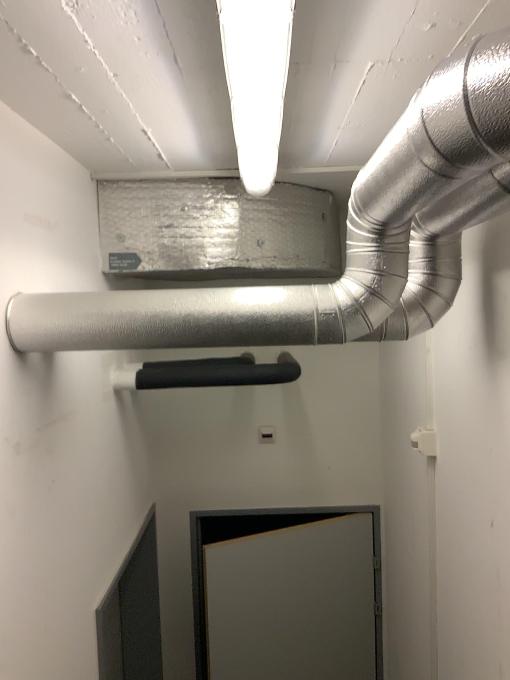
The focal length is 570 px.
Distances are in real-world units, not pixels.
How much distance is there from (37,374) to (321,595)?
208cm

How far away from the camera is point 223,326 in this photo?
4.38ft

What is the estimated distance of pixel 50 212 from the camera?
5.28 ft

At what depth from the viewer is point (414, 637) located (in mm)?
2459

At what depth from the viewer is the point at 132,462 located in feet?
8.45

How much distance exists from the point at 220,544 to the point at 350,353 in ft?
3.72

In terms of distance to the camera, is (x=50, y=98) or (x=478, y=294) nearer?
(x=50, y=98)

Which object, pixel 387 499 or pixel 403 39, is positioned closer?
pixel 403 39

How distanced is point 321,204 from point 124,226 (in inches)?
31.9

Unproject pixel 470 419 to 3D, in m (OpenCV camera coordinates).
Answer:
(0.64, 0.26, 1.69)

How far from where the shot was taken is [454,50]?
1.06 metres

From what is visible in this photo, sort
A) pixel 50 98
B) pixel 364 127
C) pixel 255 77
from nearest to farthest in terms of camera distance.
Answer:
pixel 255 77 → pixel 50 98 → pixel 364 127

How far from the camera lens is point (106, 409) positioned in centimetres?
213

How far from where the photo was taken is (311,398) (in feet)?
9.78

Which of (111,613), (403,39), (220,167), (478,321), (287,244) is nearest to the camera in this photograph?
(403,39)

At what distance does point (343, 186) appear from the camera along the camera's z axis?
2.32 metres

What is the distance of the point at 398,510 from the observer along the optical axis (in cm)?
269

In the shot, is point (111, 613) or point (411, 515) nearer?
point (411, 515)

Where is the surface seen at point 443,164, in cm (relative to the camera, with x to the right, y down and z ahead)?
(25, -22, 75)

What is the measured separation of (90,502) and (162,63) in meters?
1.38

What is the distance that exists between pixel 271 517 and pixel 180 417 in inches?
26.8

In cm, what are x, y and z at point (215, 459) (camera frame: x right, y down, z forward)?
(-20, 66, 298)

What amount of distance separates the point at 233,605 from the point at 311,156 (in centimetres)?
205
